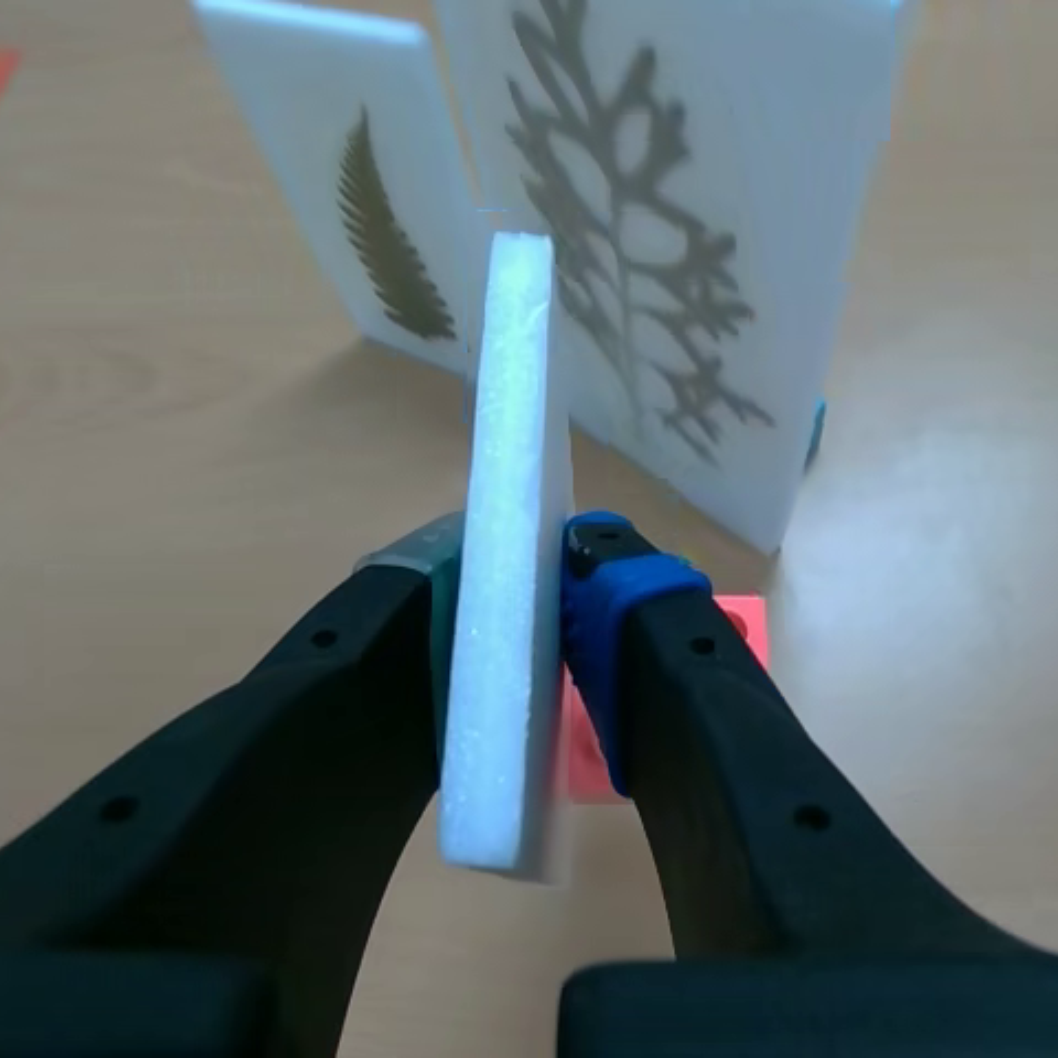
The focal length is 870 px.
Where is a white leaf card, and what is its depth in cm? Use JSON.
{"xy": [505, 395], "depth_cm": 9.4}
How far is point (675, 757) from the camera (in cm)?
8.2
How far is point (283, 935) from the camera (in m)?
0.075
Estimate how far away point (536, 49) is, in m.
0.149
